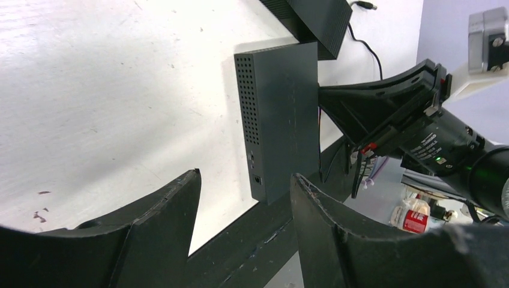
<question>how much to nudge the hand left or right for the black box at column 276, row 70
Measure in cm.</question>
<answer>Right: 2.6 cm.</answer>
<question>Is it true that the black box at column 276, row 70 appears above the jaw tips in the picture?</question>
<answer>Yes.</answer>
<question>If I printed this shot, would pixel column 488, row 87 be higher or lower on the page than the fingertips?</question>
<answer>Higher.</answer>
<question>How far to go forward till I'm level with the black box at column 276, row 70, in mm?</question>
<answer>129 mm.</answer>
